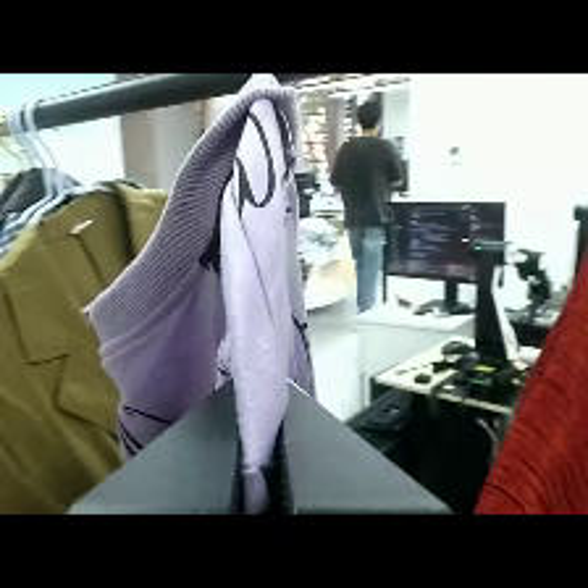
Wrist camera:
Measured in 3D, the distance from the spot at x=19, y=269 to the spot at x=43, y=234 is 0.041 m.
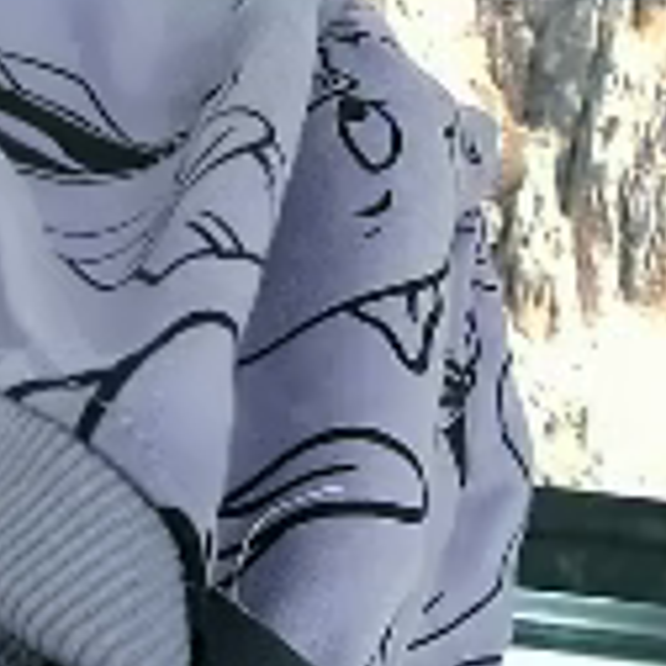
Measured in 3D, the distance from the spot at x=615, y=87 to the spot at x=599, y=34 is 0.017 m.
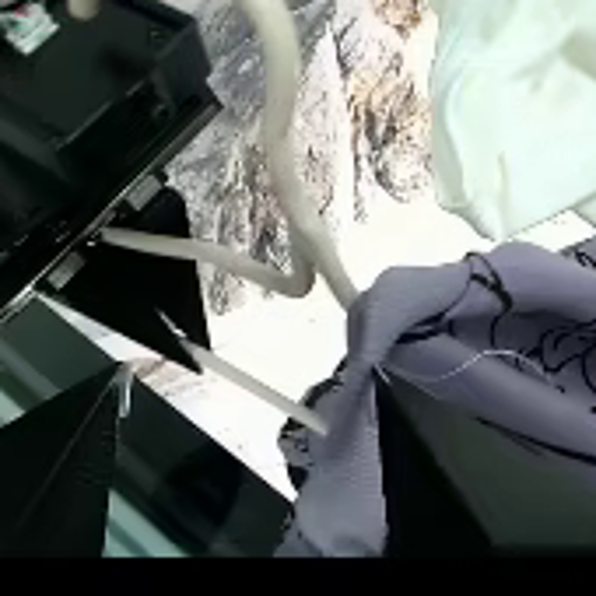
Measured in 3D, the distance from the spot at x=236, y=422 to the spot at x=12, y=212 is 0.276 m.
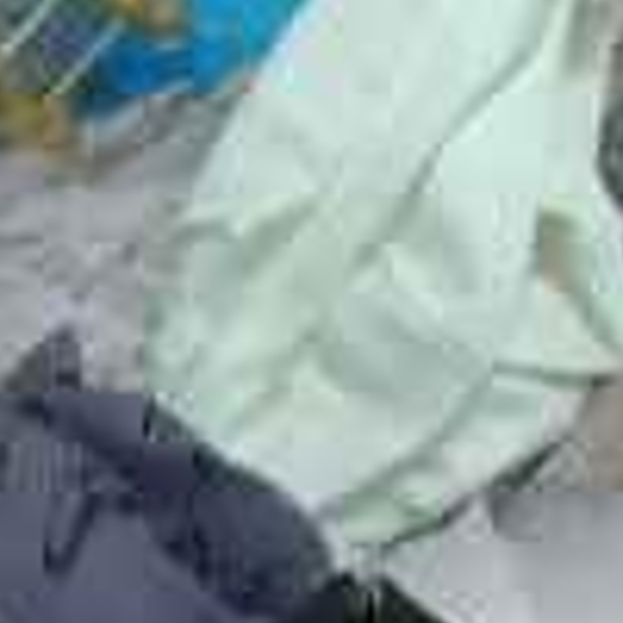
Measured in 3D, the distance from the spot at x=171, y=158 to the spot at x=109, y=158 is 0.043 m.
